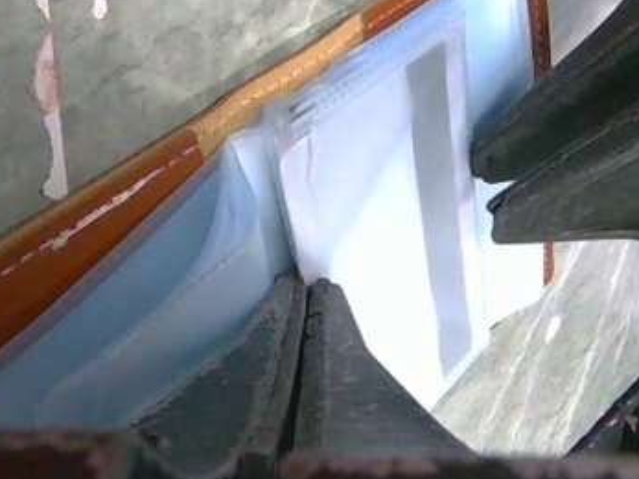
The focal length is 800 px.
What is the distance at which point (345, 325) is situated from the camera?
11.6 cm

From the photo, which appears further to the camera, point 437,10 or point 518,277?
point 518,277

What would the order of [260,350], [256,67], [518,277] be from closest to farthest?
[260,350] < [256,67] < [518,277]

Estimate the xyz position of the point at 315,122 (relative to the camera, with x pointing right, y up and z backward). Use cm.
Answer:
(-0.1, 2.1, -13.9)

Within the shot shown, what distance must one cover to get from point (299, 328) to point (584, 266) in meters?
0.185

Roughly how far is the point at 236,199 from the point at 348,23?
0.131 feet

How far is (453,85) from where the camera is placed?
0.165m

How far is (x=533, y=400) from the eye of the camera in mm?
275

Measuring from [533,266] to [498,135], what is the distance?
0.176 ft

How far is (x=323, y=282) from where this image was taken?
0.140m

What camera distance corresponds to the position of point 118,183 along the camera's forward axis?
0.386ft

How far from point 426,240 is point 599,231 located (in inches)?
1.42

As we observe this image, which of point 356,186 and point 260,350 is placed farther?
point 356,186

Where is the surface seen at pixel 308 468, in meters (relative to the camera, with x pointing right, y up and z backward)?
(0.000, -0.010, -0.036)

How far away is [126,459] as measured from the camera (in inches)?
1.46

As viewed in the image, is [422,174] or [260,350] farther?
[422,174]

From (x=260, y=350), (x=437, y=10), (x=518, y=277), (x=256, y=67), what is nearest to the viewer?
(x=260, y=350)

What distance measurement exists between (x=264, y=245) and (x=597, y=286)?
0.620 feet

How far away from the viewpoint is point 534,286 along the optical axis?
8.47 inches

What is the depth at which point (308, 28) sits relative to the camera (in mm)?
138

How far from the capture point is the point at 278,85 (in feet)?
0.444

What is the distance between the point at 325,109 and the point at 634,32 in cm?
6.4

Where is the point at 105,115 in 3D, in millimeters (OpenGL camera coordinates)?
(-30, 18, -114)
